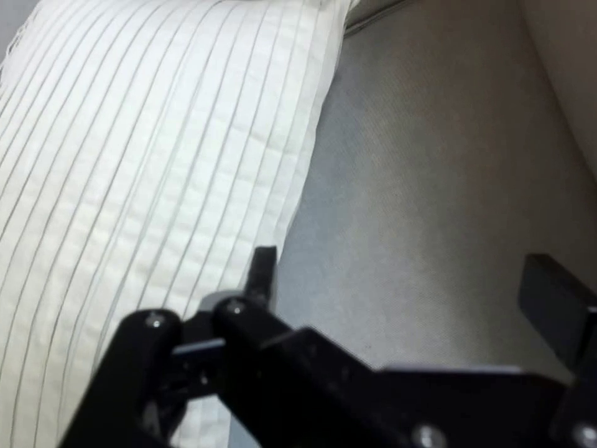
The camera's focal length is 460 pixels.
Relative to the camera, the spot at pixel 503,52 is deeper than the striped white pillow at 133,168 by 6.7 cm.
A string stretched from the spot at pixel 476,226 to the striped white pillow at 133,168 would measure 24.5 cm.
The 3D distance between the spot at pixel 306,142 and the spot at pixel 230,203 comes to 7.0 cm.
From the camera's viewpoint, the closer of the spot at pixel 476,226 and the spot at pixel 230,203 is the spot at pixel 230,203.
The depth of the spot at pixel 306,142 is 31.3 cm.
